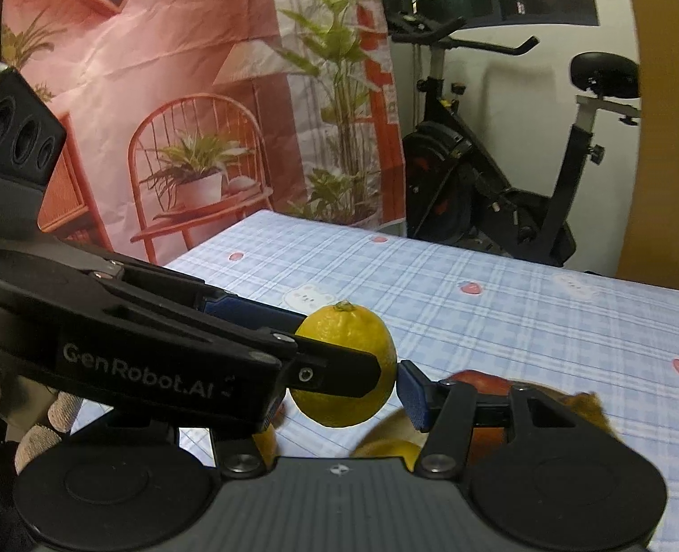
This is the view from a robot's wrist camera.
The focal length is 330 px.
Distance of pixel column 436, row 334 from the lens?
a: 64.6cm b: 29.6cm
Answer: b
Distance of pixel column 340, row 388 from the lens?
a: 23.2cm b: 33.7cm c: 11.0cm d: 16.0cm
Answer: c
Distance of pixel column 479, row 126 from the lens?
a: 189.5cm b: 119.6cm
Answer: b
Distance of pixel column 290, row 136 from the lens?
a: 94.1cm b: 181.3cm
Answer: a
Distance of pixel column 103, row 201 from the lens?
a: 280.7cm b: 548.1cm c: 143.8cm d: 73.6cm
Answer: d
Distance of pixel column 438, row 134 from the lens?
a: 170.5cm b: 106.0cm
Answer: b
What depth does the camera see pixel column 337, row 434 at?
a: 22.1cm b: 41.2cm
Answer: a
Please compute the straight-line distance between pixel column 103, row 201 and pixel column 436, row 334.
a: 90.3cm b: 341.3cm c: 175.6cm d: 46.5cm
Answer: a
